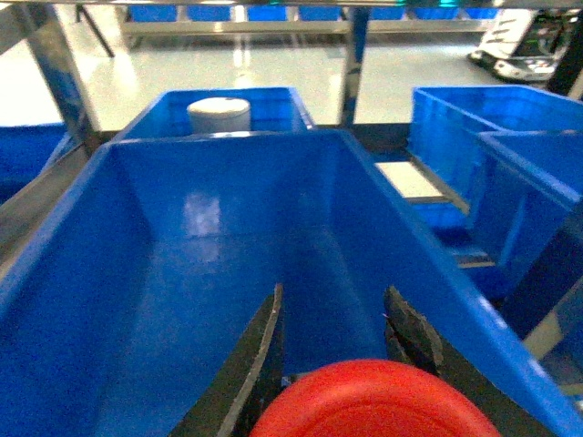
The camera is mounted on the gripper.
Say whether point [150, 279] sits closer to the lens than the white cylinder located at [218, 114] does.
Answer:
Yes
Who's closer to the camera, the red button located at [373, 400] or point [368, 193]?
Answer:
red button located at [373, 400]
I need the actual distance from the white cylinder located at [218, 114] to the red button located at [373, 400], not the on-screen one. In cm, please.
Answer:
83.8
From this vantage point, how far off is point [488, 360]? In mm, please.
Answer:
244
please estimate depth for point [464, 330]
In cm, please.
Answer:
26.8
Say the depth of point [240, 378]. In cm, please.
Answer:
6.8
